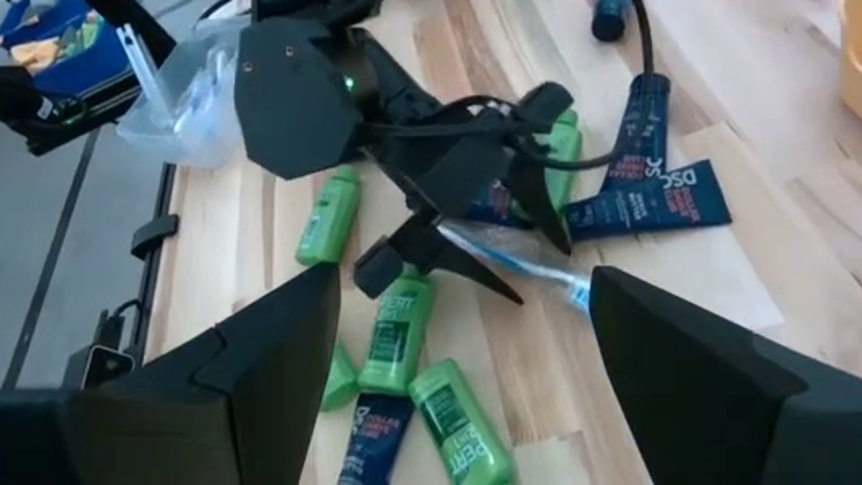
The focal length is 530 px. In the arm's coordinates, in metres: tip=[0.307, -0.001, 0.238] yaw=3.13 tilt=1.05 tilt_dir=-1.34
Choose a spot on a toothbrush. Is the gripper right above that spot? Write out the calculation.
Toothbrush: at (544, 270)
Spot straight below the gripper: (605, 476)
Offset right in the image ≈ -0.016 m
Offset up in the image ≈ 0.130 m
Image right, in the arm's axes = (cos(yaw), sin(yaw)) = (cos(3.13), sin(3.13)) = (-1.000, 0.012)
Image up, in the arm's axes = (-sin(yaw), cos(yaw)) = (-0.012, -1.000)
Move = offset right · image right + offset up · image up = -0.016 · (-1.000, 0.012) + 0.130 · (-0.012, -1.000) = (0.014, -0.130) m
Target = tip + move = (0.307, -0.001) + (0.014, -0.130) = (0.321, -0.131) m
Length of the move = √(0.014² + (-0.130)²) = 0.131 m
Lined up (within 0.02 m)? 0.131 ≥ 0.02, so no
